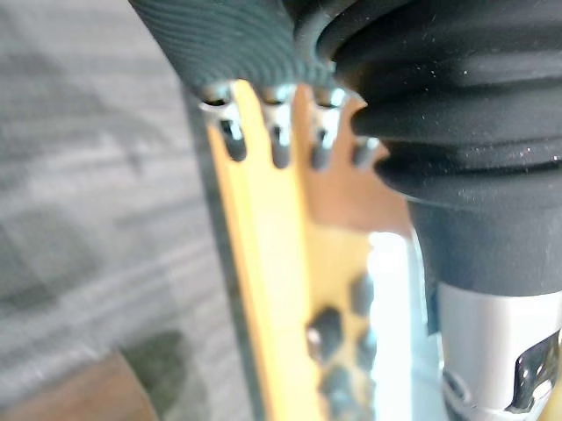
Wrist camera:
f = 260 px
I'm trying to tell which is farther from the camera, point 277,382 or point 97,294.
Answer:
point 277,382
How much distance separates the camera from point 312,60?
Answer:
10.0cm
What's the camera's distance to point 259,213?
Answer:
47.7cm
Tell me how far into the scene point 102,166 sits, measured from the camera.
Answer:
46.4cm
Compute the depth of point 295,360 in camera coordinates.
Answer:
59.6cm
